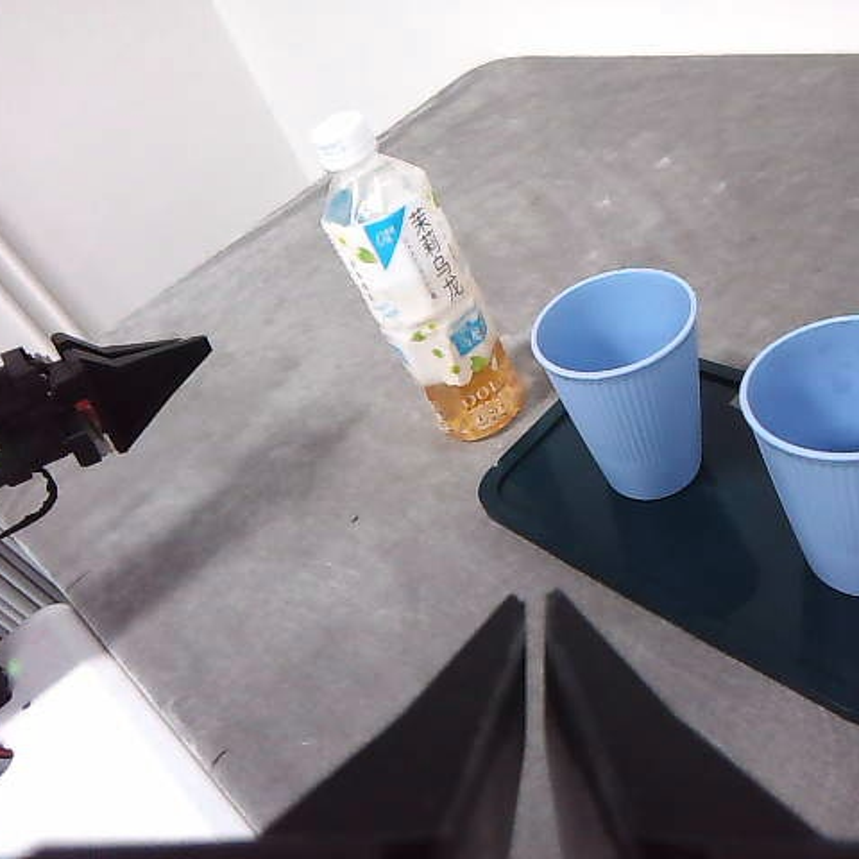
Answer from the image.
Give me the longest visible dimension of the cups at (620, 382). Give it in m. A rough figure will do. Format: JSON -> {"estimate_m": 0.12}
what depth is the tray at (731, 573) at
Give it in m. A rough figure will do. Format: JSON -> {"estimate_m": 0.39}
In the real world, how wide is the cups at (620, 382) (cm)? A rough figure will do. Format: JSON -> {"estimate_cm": 7}
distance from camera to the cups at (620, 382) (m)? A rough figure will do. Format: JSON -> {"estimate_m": 0.36}
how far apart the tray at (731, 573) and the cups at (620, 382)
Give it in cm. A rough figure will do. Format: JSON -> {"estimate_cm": 11}
